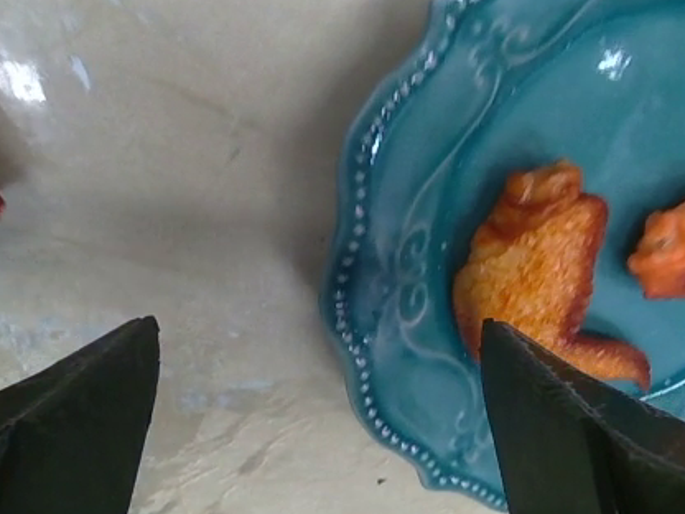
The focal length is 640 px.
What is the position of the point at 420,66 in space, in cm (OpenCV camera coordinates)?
(1.8, -4.3, 14.4)

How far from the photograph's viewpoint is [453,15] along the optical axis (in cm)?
14.0

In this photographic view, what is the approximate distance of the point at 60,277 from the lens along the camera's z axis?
6.79 inches

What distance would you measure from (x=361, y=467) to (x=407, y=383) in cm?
5.6

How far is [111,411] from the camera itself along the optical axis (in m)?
0.117

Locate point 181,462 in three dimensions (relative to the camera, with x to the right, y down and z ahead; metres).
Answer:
(-0.051, 0.065, 0.209)

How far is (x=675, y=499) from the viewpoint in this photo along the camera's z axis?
0.062 m

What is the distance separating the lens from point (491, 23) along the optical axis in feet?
0.478

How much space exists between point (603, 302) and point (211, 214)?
0.410 feet

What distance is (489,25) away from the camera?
14.6cm

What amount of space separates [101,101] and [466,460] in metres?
0.151

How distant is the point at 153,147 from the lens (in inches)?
6.40

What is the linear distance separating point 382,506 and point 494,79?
0.521 feet

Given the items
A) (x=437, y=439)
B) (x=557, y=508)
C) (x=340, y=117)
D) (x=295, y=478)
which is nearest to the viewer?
(x=557, y=508)

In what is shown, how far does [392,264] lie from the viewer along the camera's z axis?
0.556 feet

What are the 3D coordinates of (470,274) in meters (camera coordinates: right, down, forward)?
(0.035, 0.005, 0.175)

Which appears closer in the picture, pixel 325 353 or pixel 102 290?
pixel 102 290

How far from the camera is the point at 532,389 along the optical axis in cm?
10.7

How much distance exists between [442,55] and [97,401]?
0.101 m

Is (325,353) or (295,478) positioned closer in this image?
(325,353)

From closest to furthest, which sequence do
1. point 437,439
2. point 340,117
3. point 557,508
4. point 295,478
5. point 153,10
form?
point 557,508, point 153,10, point 340,117, point 437,439, point 295,478

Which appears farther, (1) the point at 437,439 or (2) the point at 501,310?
(1) the point at 437,439

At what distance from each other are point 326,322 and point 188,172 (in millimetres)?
53
